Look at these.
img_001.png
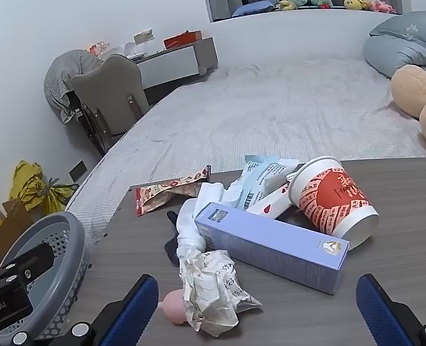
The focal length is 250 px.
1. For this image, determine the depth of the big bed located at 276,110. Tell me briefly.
82.0 centimeters or so.
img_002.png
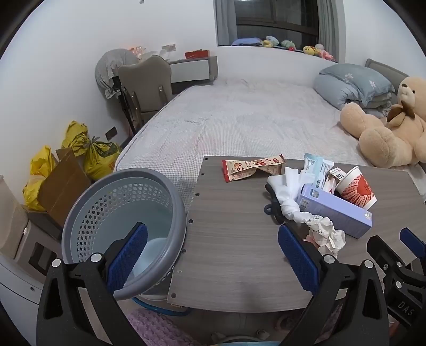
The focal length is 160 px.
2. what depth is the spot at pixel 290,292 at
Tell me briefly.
About 16.3 centimeters.
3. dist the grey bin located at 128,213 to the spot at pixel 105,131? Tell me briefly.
Roughly 137.2 centimeters in a straight line.
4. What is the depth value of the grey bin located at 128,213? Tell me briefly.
Depth: 37.7 centimeters.
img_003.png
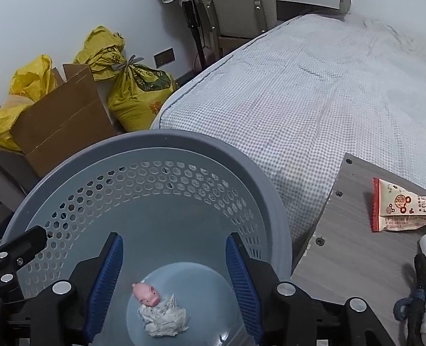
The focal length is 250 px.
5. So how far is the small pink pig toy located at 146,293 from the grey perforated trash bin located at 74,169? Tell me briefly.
Best guess: 23.5 centimeters.
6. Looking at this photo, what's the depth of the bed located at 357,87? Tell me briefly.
52.5 centimeters from the camera.
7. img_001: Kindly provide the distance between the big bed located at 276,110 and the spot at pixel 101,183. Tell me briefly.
About 62.1 centimeters, straight-line.
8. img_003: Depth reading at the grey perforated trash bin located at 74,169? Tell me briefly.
Close to 25.4 centimeters.
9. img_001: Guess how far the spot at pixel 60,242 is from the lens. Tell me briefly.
About 42.5 centimeters from the camera.
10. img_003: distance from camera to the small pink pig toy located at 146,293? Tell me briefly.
About 36.4 centimeters.
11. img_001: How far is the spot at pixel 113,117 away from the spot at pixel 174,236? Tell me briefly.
131.9 centimeters or so.
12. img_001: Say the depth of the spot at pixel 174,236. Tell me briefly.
About 29.4 centimeters.
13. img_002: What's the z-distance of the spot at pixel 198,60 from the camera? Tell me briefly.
About 109.7 centimeters.
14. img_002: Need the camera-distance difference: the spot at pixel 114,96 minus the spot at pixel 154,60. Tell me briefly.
Around 40.8 centimeters, I think.
